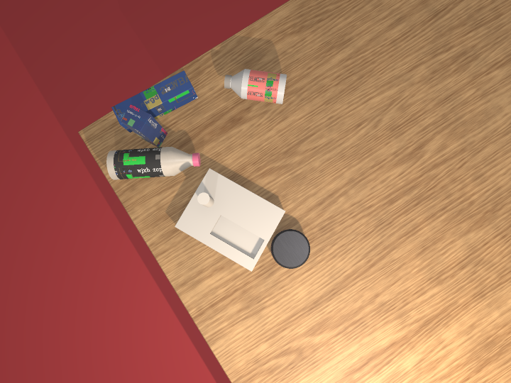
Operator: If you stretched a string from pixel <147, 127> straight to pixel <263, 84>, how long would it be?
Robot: about 266 mm
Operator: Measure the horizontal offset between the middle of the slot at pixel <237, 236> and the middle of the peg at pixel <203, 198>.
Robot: about 101 mm
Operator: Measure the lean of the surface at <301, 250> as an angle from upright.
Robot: about 90 deg
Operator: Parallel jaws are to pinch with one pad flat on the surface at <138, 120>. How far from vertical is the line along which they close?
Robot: about 0 deg
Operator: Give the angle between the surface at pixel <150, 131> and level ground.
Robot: about 90 deg
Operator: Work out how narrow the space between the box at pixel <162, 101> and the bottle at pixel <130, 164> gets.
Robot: about 51 mm
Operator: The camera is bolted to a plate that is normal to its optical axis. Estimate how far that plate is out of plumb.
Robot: about 83 deg
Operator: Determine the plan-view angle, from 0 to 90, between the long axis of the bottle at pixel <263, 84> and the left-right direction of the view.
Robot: about 9 deg
